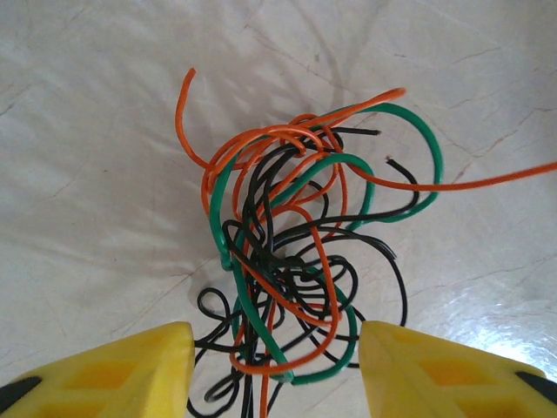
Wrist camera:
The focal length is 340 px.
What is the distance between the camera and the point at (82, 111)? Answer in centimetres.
10.8 cm

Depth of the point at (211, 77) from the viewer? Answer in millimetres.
115 mm

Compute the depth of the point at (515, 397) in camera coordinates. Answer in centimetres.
5.7 cm

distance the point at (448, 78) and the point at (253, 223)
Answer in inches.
3.9 in

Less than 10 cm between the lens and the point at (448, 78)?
No

